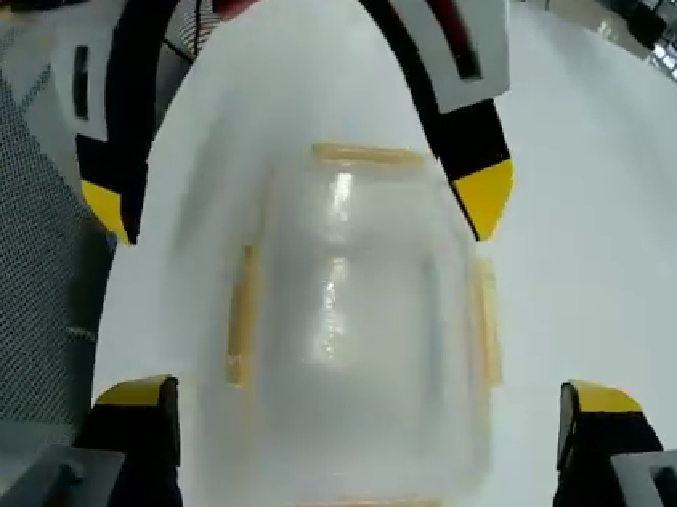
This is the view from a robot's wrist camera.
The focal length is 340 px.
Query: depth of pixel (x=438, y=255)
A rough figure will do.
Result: 232 mm
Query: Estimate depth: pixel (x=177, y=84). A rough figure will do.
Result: 306 mm
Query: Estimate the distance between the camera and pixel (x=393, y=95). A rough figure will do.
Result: 288 mm
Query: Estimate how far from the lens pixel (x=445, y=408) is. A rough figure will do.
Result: 194 mm
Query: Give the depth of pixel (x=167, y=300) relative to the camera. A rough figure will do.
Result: 206 mm
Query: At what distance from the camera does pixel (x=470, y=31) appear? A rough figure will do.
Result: 60 mm
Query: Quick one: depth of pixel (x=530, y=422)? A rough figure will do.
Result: 190 mm
